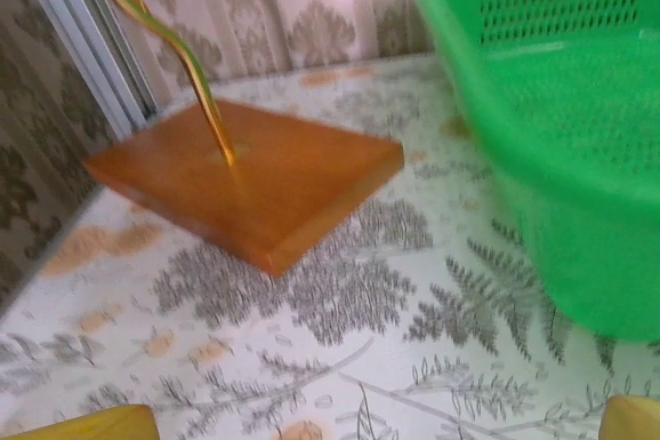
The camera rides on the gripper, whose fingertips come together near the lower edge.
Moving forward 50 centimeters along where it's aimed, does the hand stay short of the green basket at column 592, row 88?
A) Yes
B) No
B
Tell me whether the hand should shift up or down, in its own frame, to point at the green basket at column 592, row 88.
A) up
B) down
A
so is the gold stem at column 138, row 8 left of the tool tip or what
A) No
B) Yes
B
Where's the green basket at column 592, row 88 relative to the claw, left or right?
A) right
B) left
A
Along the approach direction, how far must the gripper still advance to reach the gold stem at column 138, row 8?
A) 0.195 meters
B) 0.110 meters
A
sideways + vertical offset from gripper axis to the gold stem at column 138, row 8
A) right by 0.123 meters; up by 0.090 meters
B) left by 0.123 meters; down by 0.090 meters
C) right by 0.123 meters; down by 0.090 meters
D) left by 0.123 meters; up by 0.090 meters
D
